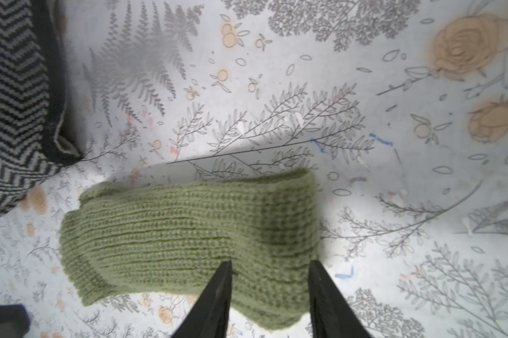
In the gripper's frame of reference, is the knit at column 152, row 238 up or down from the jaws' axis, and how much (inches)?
down 1.8
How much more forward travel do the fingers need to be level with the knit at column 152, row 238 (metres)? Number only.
0.060
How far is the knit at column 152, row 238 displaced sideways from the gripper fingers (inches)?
left 3.9
